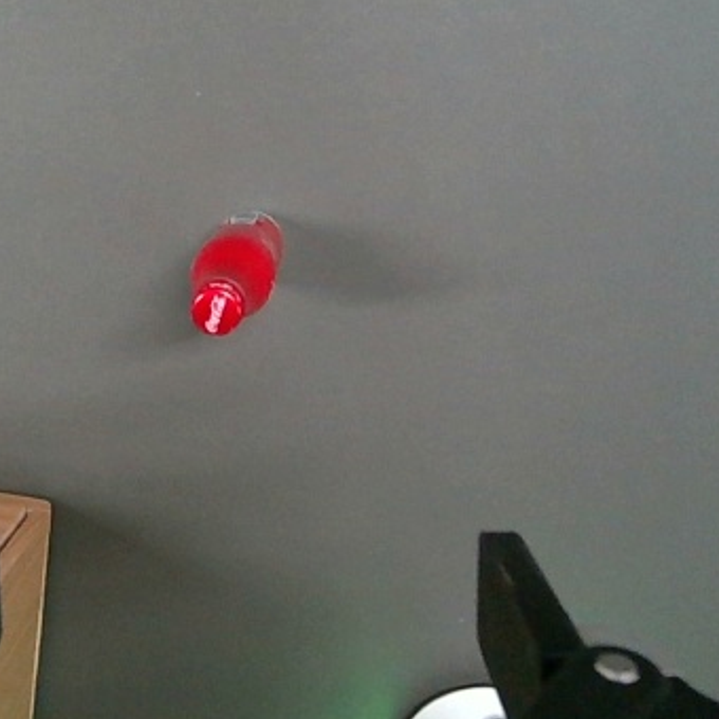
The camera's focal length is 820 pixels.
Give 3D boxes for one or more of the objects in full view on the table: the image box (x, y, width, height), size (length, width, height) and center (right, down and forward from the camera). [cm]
1. red bottle: [190, 214, 93, 122]; [4.7, 4.1, 18.0]; [-7.5, -6.4, 51.1] cm

